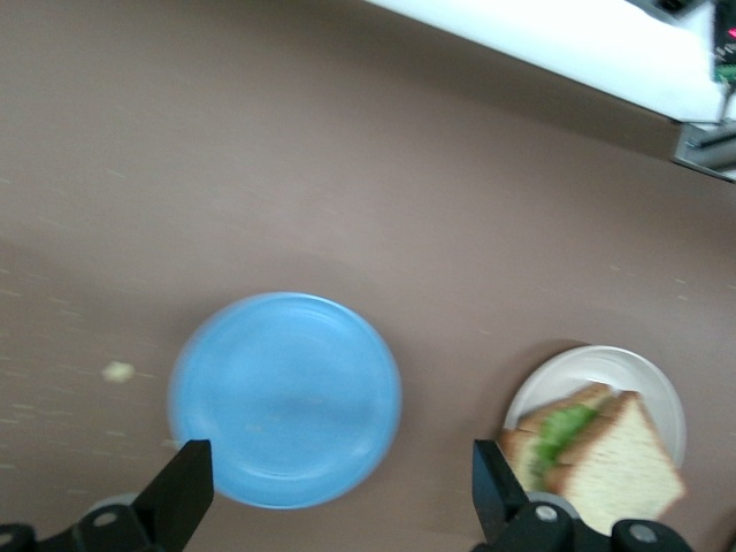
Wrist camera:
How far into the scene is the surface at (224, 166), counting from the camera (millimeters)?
approx. 412 millimeters
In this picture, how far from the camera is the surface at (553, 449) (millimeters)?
approx. 429 millimeters
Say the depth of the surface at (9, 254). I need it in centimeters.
approx. 38.6 centimeters
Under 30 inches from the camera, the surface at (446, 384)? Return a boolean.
true
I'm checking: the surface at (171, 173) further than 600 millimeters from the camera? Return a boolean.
false
